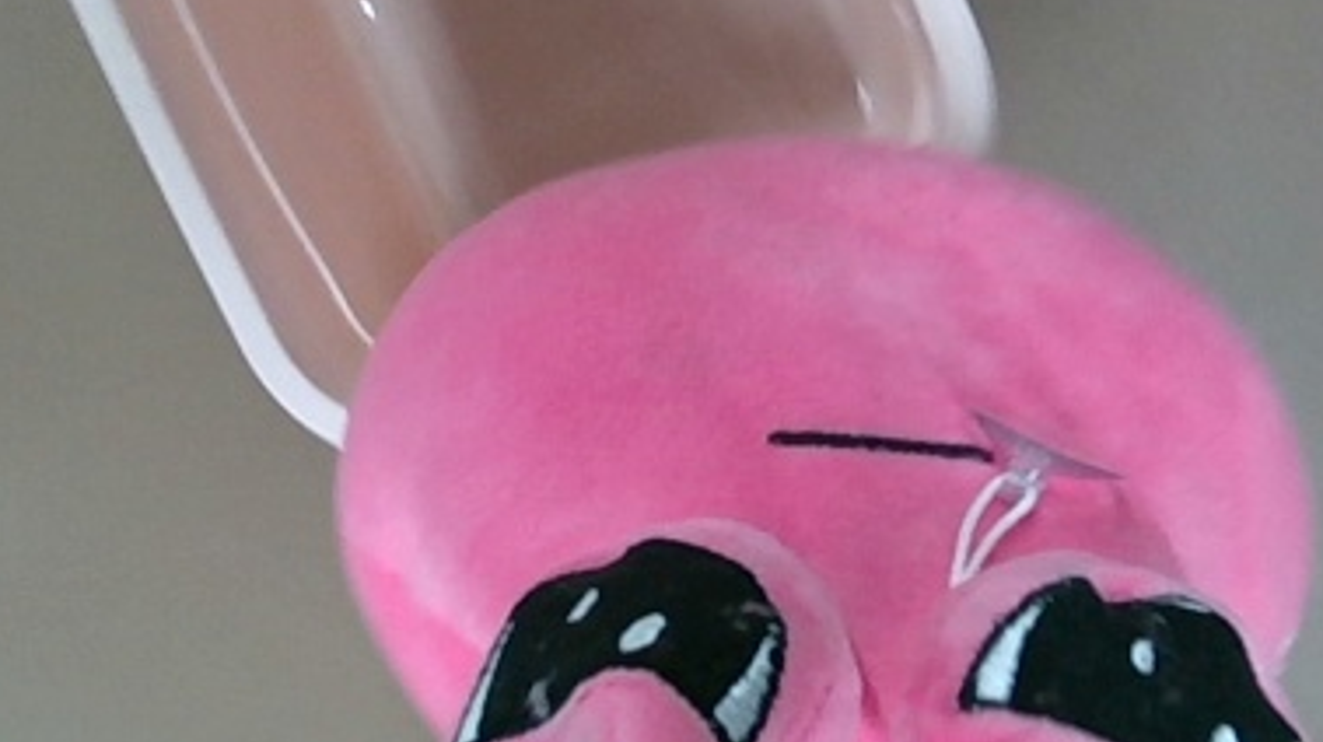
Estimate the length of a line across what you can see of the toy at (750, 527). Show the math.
True size ≈ 15.9 cm
Opposite edges: (348, 445), (1290, 639)
Apparent size = √((1290 − 348)² + (639 − 445)²) = 962 px
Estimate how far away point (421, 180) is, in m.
0.530
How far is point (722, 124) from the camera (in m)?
0.518
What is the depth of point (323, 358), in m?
0.418
